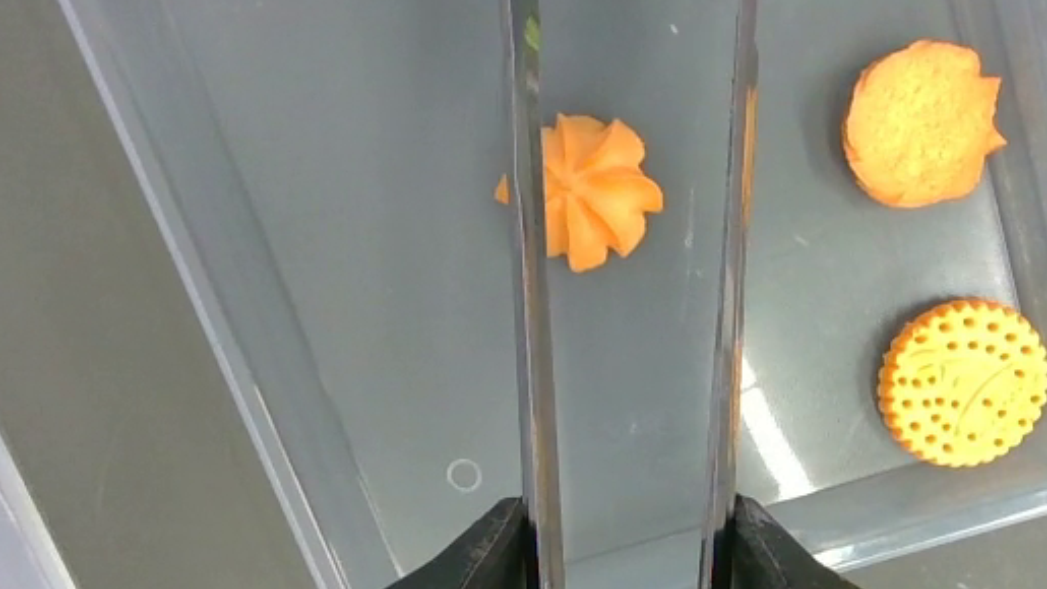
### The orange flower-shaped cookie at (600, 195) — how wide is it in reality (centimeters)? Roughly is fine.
3 cm

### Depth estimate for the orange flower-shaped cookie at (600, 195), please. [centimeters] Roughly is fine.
21 cm

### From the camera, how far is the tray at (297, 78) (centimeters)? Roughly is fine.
22 cm

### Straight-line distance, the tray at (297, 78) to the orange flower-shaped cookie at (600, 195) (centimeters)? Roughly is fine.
10 cm

